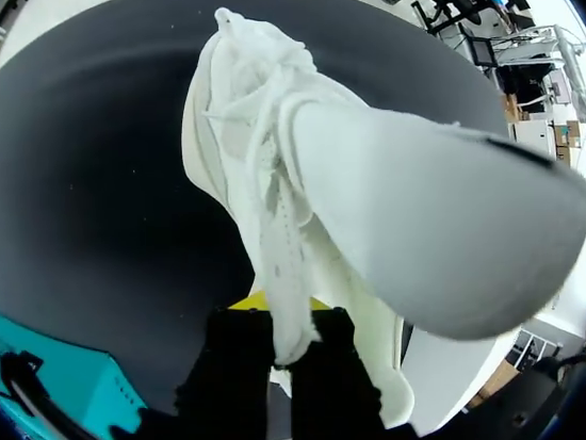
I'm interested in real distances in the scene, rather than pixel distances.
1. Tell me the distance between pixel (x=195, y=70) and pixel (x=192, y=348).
261 mm
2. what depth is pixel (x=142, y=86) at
130 mm
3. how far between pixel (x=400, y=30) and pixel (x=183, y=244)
363 mm
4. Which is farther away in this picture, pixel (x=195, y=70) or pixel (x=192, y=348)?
pixel (x=192, y=348)
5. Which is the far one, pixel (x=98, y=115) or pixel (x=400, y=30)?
pixel (x=400, y=30)
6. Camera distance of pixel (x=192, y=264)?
172 mm
